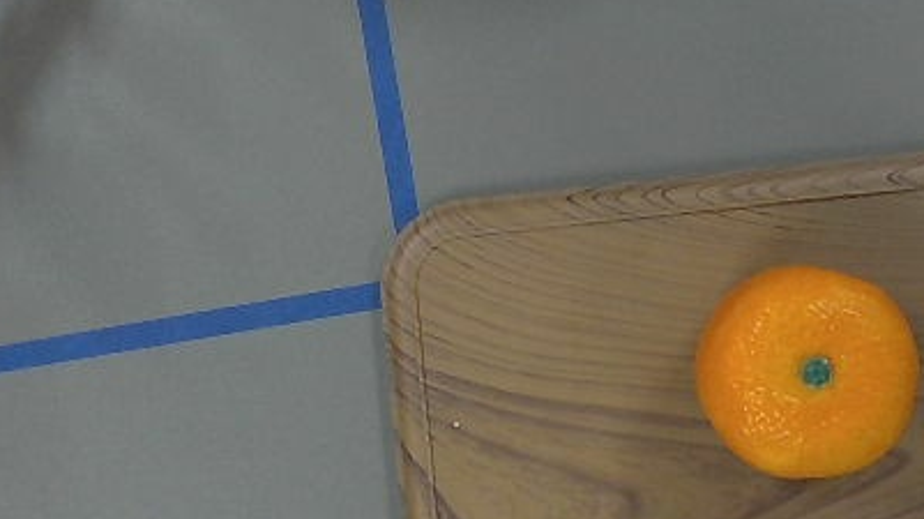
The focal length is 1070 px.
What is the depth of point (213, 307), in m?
0.396
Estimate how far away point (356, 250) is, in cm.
39.6
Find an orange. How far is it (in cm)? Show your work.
Location: (805, 360)
Endpoints: (697, 371), (918, 371)
Span in pixels = 918 - 697 = 221 px
Physical span: about 6.8 cm
Distance from the camera = focal length * physical span / span in pixels = 1070 * 6.8 / 221 = 32.9 cm
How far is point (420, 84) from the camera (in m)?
0.399
